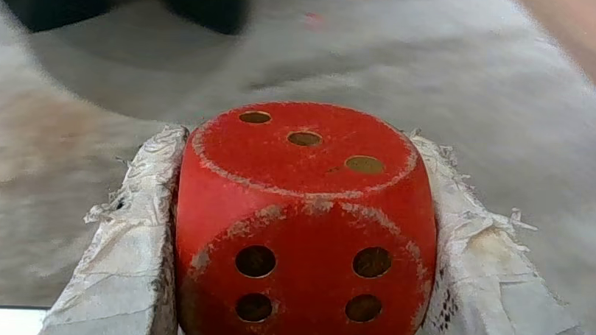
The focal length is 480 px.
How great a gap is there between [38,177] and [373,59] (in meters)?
0.752

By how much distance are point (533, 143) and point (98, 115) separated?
87.6 cm

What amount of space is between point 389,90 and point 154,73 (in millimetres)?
519

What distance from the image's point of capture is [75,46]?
109.9cm

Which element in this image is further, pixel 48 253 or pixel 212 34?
pixel 212 34

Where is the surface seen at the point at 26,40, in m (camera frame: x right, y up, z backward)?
(-0.674, 0.314, -1.112)

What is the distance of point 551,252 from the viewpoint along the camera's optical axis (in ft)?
2.675

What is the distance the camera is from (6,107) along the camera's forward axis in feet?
3.203

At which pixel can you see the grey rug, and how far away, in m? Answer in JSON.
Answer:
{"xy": [516, 127], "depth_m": 0.982}

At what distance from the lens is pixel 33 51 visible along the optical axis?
1089 mm

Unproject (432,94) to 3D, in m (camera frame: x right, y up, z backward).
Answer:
(0.275, 0.153, -1.029)

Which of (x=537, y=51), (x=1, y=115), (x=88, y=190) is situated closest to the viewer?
(x=88, y=190)

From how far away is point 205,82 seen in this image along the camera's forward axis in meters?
1.033

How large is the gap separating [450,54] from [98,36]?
0.835 m

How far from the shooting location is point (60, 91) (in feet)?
3.306

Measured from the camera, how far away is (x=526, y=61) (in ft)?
3.630

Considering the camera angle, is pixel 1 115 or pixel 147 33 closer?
pixel 1 115

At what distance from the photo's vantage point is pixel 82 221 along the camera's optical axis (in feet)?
2.562
